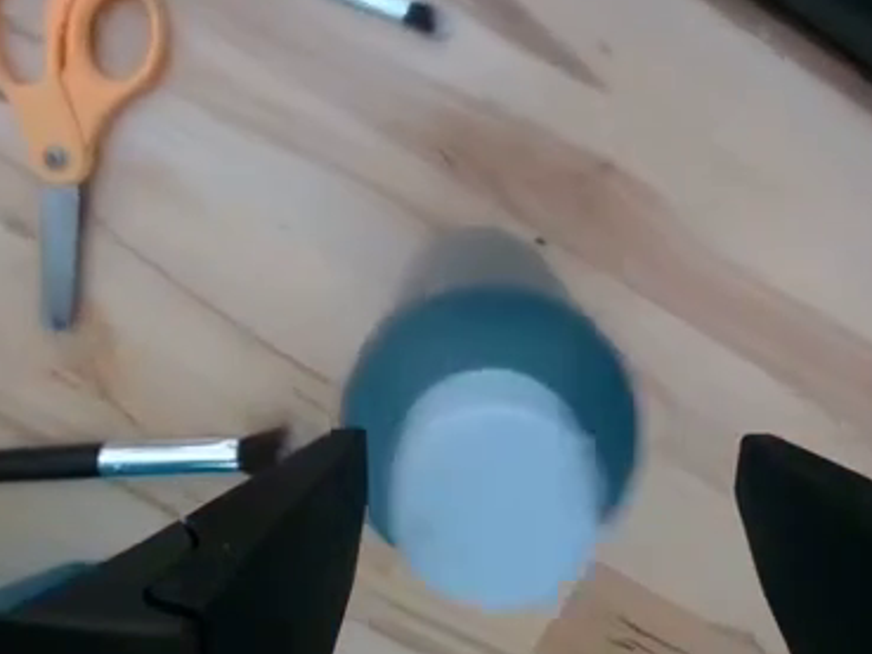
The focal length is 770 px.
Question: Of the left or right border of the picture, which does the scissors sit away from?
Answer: Right.

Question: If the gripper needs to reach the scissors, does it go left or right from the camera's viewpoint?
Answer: Left.

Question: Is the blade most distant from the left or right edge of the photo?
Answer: Right.

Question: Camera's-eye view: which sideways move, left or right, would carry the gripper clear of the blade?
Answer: Right.

